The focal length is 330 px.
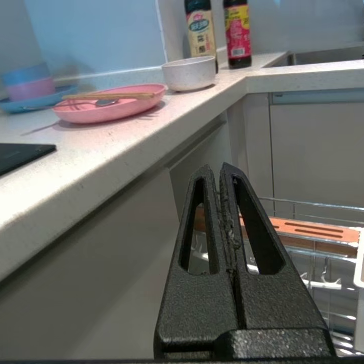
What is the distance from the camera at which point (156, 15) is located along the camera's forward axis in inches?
29.38

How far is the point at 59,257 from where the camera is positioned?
0.340m

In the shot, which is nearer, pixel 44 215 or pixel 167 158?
pixel 44 215

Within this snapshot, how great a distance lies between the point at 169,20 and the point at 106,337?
0.686 m

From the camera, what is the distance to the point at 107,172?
14.24 inches

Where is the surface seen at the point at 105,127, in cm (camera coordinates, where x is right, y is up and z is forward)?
(-11.2, 8.0, 48.8)

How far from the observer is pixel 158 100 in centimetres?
55.9

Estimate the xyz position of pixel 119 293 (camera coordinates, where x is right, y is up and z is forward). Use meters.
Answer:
(-0.083, -0.147, 0.434)

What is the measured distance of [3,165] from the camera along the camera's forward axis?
37.1 centimetres

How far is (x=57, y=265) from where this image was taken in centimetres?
33.9

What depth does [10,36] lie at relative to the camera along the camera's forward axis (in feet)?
2.865

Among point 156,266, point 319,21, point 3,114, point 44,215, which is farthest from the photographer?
point 319,21

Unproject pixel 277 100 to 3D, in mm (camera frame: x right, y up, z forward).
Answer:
(220, 189, 763)

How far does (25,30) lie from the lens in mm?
907

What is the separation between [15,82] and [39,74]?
57 mm

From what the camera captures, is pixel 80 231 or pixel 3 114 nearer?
pixel 80 231

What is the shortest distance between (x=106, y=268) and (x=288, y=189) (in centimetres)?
59.1

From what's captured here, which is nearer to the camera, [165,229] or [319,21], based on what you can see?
[165,229]

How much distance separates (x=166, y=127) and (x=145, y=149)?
5.9cm

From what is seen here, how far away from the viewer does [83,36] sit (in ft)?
2.816

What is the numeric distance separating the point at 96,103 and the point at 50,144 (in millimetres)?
190

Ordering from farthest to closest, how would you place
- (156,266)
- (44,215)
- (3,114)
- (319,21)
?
1. (319,21)
2. (3,114)
3. (156,266)
4. (44,215)

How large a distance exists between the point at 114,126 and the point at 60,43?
1.835 ft
